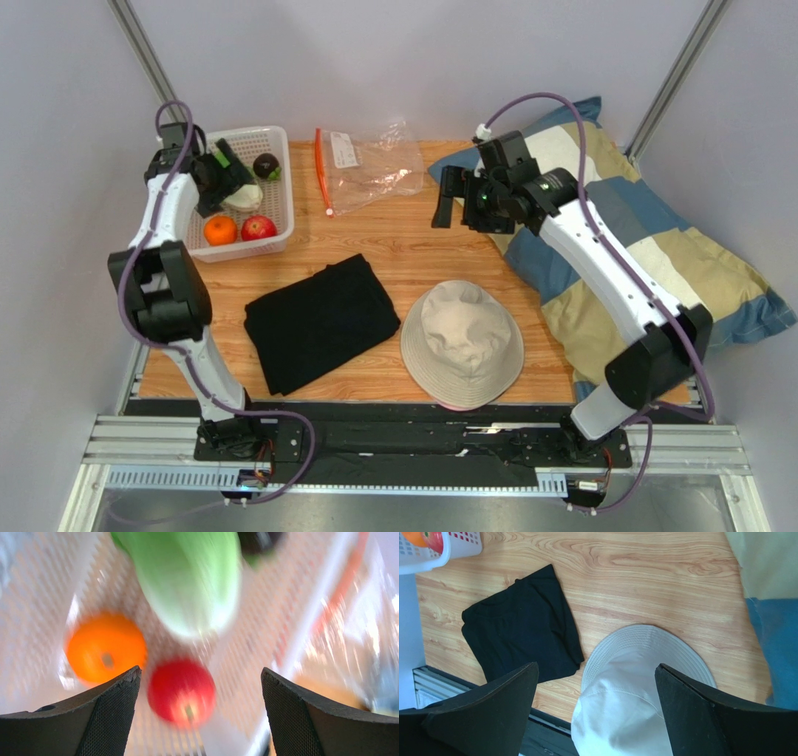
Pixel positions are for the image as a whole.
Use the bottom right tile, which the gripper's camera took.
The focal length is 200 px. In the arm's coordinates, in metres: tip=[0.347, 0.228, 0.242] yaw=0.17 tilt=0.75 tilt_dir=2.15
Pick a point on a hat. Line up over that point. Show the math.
Hat: at (623, 690)
Spot straight below the gripper: (640, 629)
Error right in the picture ≈ 0.001 m
Error up in the picture ≈ -0.061 m
Picture right, in the arm's axes = (cos(yaw), sin(yaw)) = (cos(0.17), sin(0.17)) = (0.986, 0.169)
Picture up, in the arm's axes = (-sin(yaw), cos(yaw)) = (-0.169, 0.986)
Move = error right × picture right + error up × picture up = 0.001 × (0.986, 0.169) + (-0.061) × (-0.169, 0.986) = (0.011, -0.060) m
Goal = tip + move = (0.347, 0.228) + (0.011, -0.060) = (0.358, 0.168) m
Length of the move = √(0.011² + (-0.060)²) = 0.061 m
Already lined up (within 0.02 m)? 0.061 ≥ 0.02, so no
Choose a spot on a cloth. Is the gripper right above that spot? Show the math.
Cloth: at (521, 639)
Spot straight below the gripper: (640, 629)
Error right in the picture ≈ -0.260 m
Error up in the picture ≈ -0.031 m
Picture right, in the arm's axes = (cos(yaw), sin(yaw)) = (cos(0.17), sin(0.17)) = (0.986, 0.169)
Picture up, in the arm's axes = (-sin(yaw), cos(yaw)) = (-0.169, 0.986)
Move = error right × picture right + error up × picture up = -0.260 × (0.986, 0.169) + (-0.031) × (-0.169, 0.986) = (-0.251, -0.075) m
Goal = tip + move = (0.347, 0.228) + (-0.251, -0.075) = (0.096, 0.153) m
Length of the move = √((-0.251)² + (-0.075)²) = 0.262 m
Lined up (within 0.02 m)? 0.262 ≥ 0.02, so no
